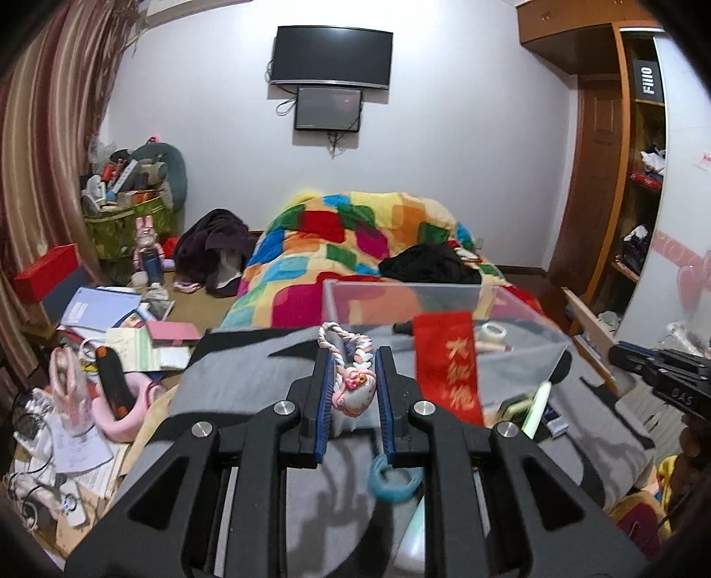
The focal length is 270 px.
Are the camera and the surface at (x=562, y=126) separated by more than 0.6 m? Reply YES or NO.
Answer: YES
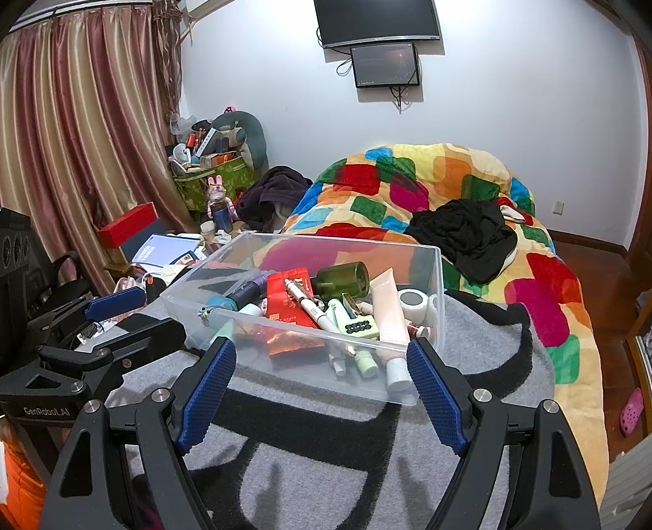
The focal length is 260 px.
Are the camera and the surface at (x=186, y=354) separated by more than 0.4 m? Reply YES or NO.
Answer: NO
